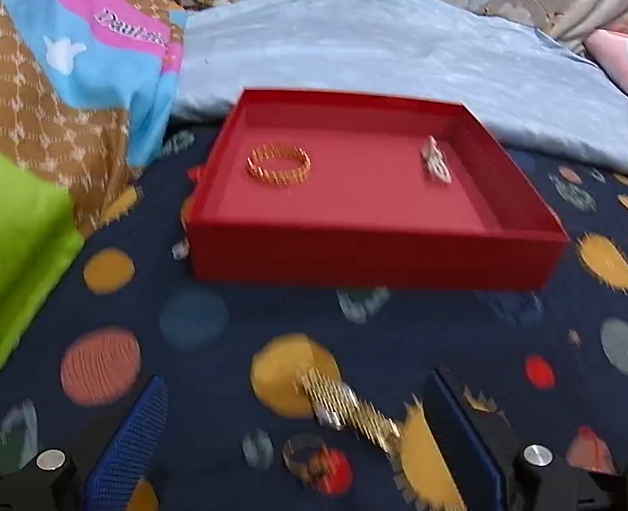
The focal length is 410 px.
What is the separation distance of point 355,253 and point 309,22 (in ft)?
2.504

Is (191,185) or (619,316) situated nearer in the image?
(619,316)

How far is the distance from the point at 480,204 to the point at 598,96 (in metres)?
0.669

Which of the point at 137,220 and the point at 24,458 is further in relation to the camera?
the point at 137,220

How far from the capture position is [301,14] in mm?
848

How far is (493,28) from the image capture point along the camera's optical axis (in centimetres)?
94.4

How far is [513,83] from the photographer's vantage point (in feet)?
1.929

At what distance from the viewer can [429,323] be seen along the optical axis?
9.24 inches

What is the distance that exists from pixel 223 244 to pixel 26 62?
0.278 m

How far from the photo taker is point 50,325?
0.212m

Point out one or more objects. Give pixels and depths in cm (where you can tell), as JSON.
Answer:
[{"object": "red tray", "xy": [372, 258], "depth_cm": 23.5}, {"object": "gold bracelet", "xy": [279, 165]}]

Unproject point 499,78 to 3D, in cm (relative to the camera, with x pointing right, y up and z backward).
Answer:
(31.7, 29.9, -59.6)

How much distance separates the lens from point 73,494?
2.34 inches

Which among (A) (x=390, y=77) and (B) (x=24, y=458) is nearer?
(B) (x=24, y=458)

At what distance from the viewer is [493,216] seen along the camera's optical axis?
328mm

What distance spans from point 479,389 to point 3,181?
324 millimetres

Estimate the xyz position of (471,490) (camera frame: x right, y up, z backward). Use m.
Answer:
(0.036, -0.053, -0.076)

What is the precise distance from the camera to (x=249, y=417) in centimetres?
18.4
